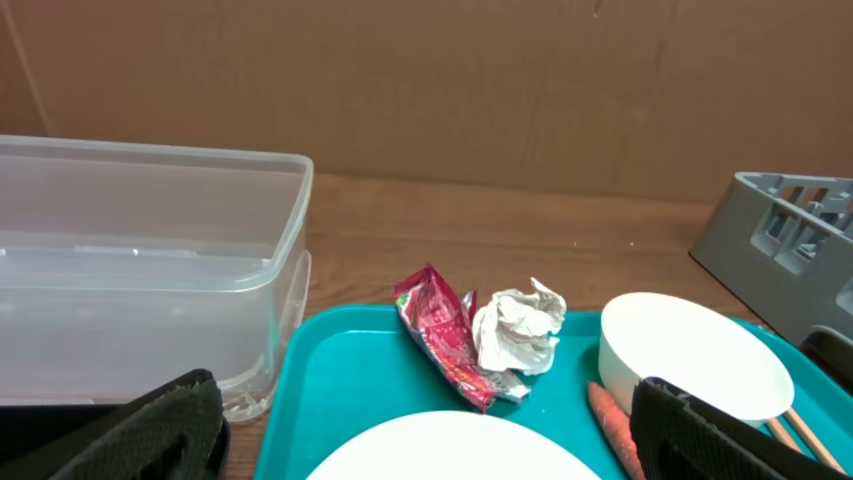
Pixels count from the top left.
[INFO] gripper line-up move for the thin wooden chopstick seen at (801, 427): Right 25.6 centimeters, down 17.1 centimeters
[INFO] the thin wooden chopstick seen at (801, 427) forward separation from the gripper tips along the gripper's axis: 13.7 centimeters
